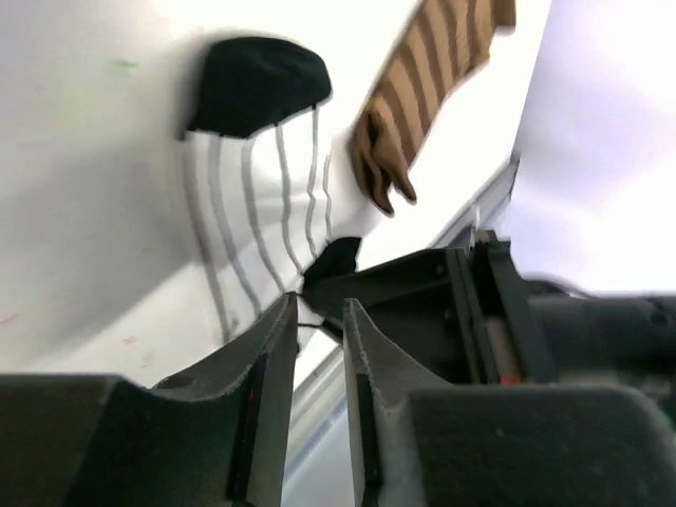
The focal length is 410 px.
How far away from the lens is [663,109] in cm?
48.6

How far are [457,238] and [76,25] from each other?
1.396 feet

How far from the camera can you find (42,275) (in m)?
0.119

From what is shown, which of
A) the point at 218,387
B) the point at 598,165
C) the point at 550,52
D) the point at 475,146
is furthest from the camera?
the point at 598,165

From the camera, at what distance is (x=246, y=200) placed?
7.02 inches

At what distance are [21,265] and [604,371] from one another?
19.6cm

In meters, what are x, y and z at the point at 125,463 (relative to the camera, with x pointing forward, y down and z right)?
(0.041, 0.021, -0.021)

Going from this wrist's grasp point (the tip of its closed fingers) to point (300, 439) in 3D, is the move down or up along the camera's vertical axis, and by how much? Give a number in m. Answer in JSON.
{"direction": "down", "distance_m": 0.125}

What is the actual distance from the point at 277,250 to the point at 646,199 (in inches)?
22.07

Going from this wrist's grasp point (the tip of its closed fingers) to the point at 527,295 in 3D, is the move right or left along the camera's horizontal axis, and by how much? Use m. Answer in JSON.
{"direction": "right", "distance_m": 0.082}

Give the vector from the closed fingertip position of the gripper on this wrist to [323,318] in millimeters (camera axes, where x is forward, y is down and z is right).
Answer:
(70, 15, -1)

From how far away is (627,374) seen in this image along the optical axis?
151 mm

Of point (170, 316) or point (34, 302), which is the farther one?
point (170, 316)

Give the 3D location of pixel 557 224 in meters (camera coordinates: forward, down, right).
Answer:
(0.639, -0.049, 0.344)

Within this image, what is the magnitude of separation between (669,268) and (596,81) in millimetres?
280

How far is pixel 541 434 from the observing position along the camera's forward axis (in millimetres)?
31

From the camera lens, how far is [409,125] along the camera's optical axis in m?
0.262

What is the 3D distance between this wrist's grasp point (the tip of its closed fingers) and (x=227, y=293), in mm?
61

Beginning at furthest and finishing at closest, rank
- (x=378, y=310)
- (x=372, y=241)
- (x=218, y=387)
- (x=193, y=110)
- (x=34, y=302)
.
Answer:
(x=372, y=241)
(x=378, y=310)
(x=193, y=110)
(x=34, y=302)
(x=218, y=387)

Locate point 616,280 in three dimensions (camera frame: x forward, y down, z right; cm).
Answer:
(62.6, 3.7, 42.9)

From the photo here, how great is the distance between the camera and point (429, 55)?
25.2 cm

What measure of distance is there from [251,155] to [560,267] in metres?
0.644

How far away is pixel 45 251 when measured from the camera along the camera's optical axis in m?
0.118

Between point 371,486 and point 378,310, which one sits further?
point 378,310

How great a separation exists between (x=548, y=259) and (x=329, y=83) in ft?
2.042

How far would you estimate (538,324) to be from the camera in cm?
15.2

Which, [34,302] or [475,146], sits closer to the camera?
[34,302]
